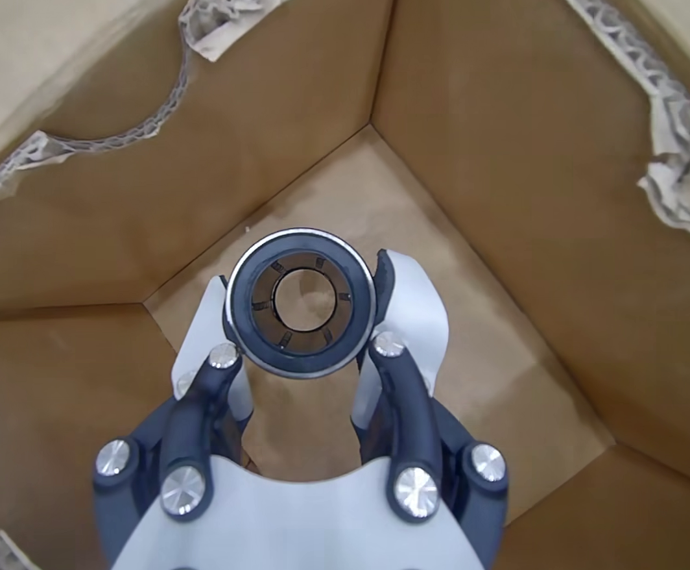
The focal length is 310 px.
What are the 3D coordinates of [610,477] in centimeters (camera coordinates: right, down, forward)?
(17.3, 12.5, 20.2)

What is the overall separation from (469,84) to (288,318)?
0.555 feet

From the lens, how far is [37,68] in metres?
0.066

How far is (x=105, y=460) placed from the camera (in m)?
0.063

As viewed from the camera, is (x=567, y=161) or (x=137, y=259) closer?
(x=567, y=161)

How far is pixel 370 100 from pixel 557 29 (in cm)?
12.6

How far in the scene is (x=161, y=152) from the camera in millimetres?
108

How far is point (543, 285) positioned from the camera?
0.181 m

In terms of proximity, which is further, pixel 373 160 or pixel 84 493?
pixel 373 160

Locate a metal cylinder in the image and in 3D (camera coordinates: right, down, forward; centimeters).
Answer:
(243, 305), at (-3.4, 0.7, 9.7)

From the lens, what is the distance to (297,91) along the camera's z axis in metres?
0.134

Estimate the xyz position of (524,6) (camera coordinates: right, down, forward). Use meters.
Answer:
(0.053, -0.081, 0.086)

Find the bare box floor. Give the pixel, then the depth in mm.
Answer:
(493, 363), 221 mm

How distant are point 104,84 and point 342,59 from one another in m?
0.100

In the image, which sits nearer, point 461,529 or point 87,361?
point 461,529

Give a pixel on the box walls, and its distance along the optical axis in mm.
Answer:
(525,110), 113 mm

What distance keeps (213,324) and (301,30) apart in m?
0.108

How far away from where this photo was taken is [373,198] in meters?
0.222

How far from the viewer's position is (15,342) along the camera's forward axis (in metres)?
0.112

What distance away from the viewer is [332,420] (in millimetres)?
217
